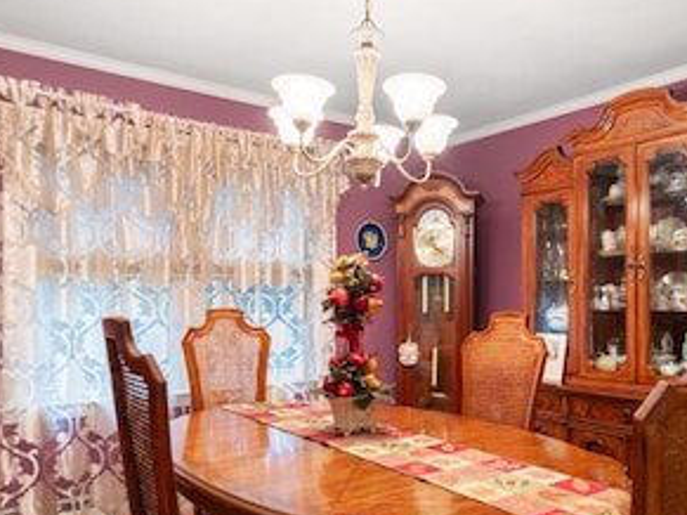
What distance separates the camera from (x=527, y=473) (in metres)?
1.48

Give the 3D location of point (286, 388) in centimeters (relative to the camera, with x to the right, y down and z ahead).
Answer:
(-32, 80, 371)

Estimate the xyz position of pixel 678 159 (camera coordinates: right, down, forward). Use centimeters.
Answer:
(153, -43, 276)

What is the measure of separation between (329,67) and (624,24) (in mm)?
1433

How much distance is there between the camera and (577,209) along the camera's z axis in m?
3.16

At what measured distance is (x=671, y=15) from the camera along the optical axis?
2.65 meters

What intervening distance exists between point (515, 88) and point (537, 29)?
0.75 meters

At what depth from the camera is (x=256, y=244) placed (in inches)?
146

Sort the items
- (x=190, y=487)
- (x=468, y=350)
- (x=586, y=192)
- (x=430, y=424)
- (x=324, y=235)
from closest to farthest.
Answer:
(x=190, y=487) < (x=430, y=424) < (x=468, y=350) < (x=586, y=192) < (x=324, y=235)

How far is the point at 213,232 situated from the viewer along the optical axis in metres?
3.59

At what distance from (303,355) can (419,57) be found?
1808 millimetres

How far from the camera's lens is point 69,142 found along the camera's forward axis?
10.6 ft

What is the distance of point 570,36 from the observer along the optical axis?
2892 millimetres

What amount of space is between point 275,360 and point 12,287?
1.38 metres

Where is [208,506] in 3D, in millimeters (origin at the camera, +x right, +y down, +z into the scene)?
(-314, 596, 1447)

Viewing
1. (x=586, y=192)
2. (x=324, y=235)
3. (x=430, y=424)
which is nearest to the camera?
(x=430, y=424)

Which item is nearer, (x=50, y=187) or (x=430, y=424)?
(x=430, y=424)

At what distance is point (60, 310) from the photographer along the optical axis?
3.17 metres

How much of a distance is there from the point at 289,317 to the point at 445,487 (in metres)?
2.49

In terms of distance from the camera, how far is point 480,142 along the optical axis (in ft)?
14.3

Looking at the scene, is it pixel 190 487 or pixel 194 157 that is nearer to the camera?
pixel 190 487

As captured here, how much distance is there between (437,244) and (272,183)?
111cm

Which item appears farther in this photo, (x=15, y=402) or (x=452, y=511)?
(x=15, y=402)
